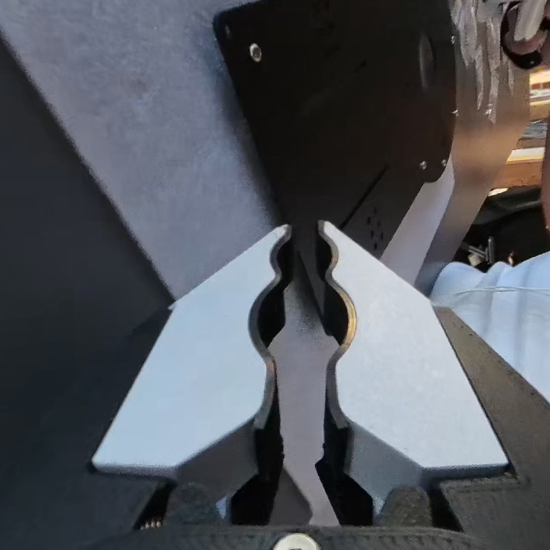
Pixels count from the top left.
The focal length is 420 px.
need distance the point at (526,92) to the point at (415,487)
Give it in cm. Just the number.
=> 109.9
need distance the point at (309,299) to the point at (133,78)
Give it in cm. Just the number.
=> 11.1
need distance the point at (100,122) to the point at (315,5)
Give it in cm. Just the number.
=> 11.1
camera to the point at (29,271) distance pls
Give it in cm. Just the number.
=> 9.8
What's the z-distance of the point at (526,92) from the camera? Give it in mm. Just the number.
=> 903
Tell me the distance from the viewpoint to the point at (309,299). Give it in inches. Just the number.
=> 7.4
